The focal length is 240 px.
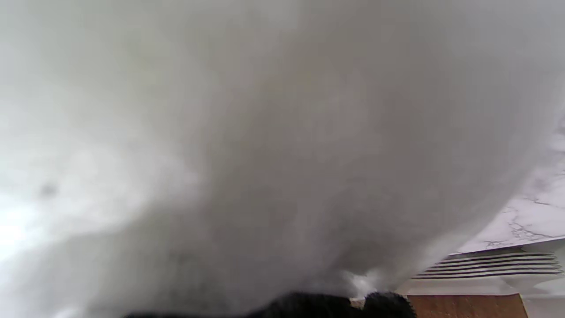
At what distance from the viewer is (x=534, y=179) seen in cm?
19.4

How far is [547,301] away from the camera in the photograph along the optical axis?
0.33 metres

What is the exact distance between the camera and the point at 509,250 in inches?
14.47

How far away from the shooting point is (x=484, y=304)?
371 mm

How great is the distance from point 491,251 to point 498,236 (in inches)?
3.88

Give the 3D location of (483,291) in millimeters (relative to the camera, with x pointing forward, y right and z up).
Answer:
(375, 326, -194)

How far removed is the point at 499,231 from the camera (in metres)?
0.30

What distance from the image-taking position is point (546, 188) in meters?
0.21

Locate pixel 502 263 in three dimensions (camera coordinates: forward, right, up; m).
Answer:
(0.368, 0.350, -0.147)

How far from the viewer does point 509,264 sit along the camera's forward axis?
0.36m

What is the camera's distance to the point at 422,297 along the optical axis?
43.4 centimetres

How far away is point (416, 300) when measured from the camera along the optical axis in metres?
0.44

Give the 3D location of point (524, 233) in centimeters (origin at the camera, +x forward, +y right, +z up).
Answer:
(30.1, 31.4, -8.3)
